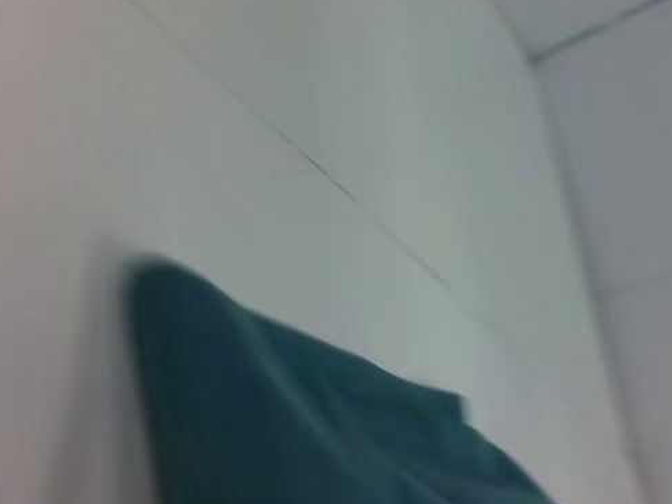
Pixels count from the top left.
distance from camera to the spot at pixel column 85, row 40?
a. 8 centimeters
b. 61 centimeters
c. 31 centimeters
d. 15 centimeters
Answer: c. 31 centimeters
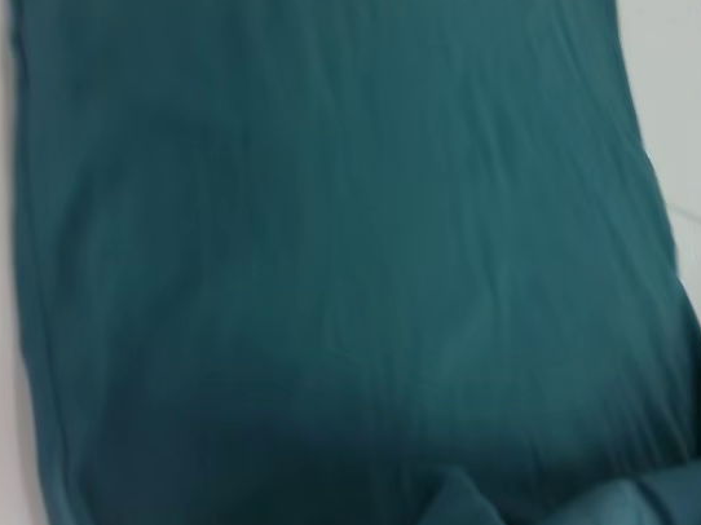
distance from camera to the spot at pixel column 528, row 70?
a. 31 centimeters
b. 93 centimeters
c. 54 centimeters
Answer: c. 54 centimeters
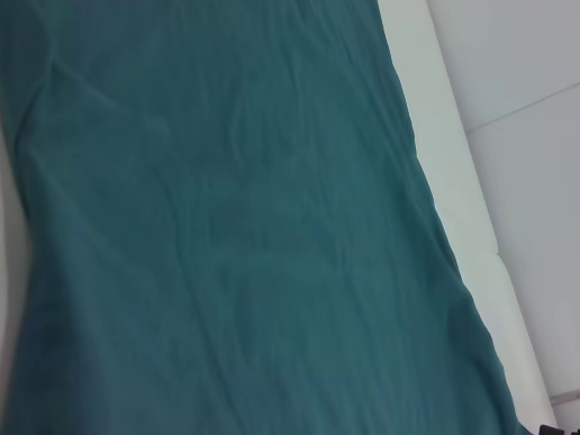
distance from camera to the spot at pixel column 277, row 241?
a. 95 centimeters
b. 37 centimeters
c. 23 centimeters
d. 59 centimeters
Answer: b. 37 centimeters
